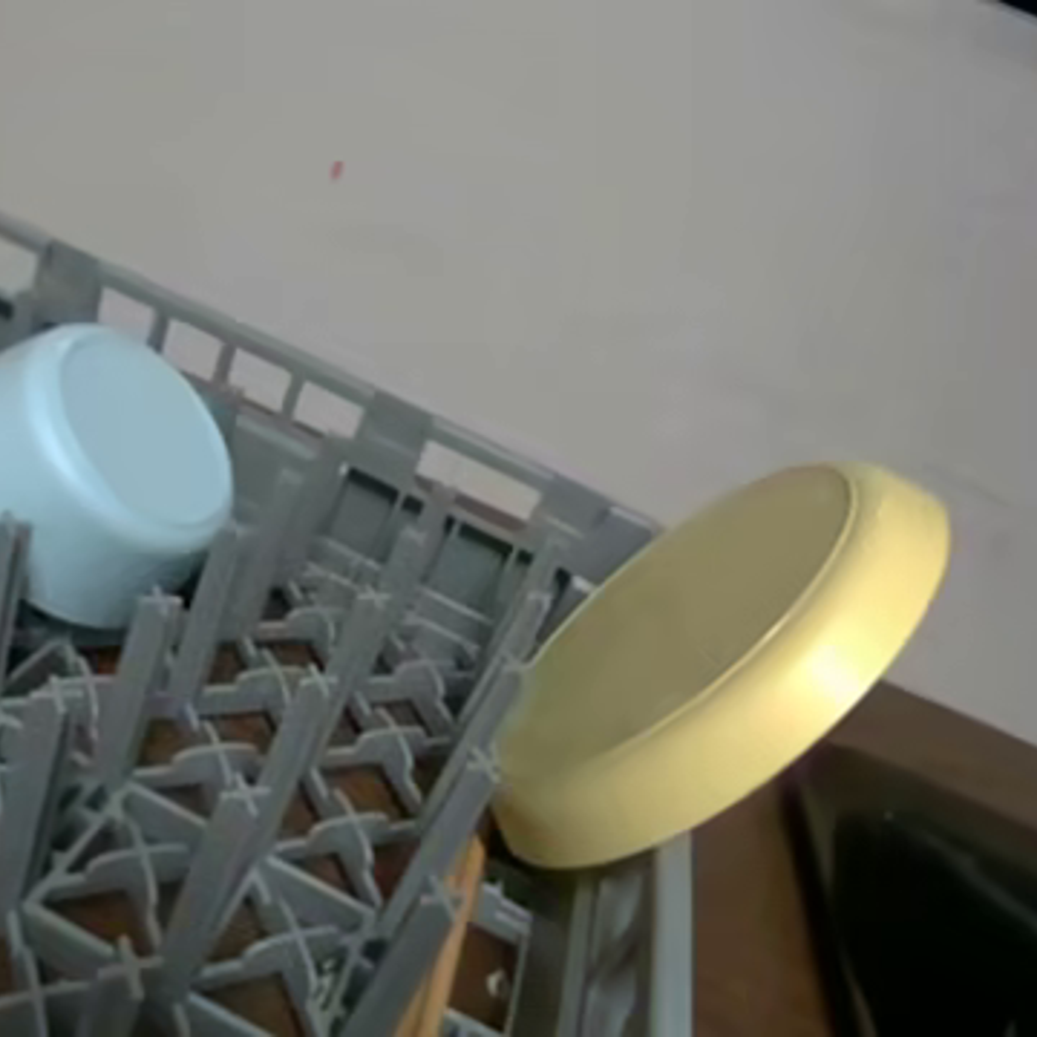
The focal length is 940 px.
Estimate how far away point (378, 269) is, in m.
0.605
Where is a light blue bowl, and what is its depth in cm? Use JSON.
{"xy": [76, 445], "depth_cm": 31.7}
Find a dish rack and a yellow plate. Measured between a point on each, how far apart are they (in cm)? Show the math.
Dish rack: pixel (165, 836), depth ≈ 30.9 cm
Yellow plate: pixel (741, 632), depth ≈ 26.6 cm
Offset in the image plane ≈ 18.9 cm
Depth offset = 30.9 - 26.6 = 4.3 cm
Total distance = √(offset in the image plane² + depth offset²) = √(18.9² + 4.3²) = 19.4 cm
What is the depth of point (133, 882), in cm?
28.5
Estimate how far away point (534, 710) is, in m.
0.346
